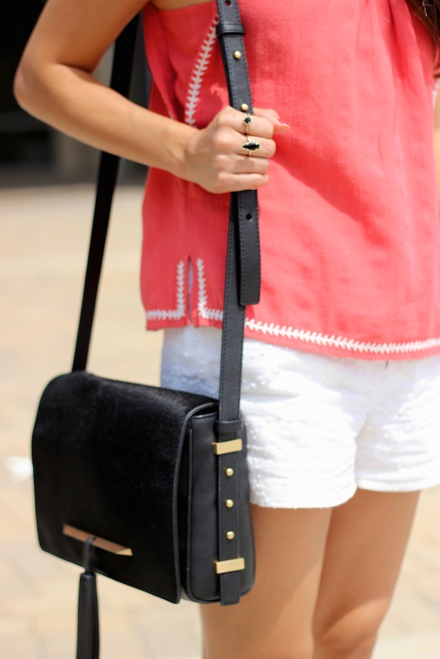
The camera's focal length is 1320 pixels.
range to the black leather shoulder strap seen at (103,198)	1.33 m.
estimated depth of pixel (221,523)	1.16 m.
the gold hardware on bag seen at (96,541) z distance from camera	1.25 m.
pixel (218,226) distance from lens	1.19 m.
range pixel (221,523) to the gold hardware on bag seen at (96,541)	0.15 m.
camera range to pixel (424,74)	1.22 m.
